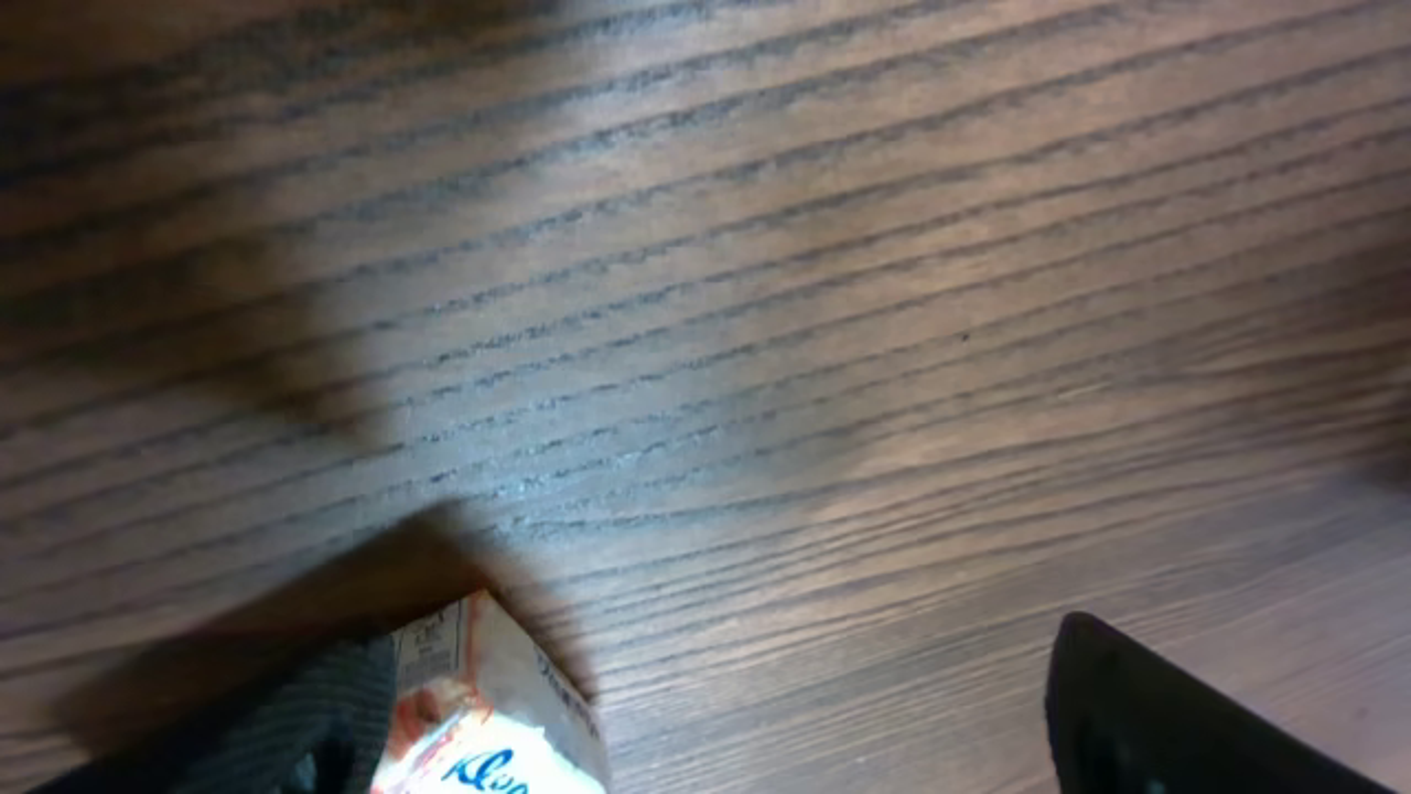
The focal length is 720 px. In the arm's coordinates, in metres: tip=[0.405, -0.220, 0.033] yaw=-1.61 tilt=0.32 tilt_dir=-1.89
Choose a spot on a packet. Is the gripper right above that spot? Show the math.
Packet: at (492, 731)
Spot straight below the gripper: (636, 478)
Gap right in the image ~ -0.030 m
Gap up in the image ~ -0.025 m
Image right, in the arm's axes = (cos(yaw), sin(yaw)) = (cos(-1.61), sin(-1.61)) = (-0.039, -0.999)
Image up, in the arm's axes = (-sin(yaw), cos(yaw)) = (0.999, -0.039)
Move = gap right * image right + gap up * image up = -0.030 * (-0.039, -0.999) + (-0.025) * (0.999, -0.039) = (-0.024, 0.031) m
Target = tip + move = (0.405, -0.220) + (-0.024, 0.031) = (0.381, -0.189) m
Distance to move = sqrt((-0.024)**2 + 0.031**2) = 0.039 m
Lined up (within 0.02 m)? 0.039 >= 0.02, so no
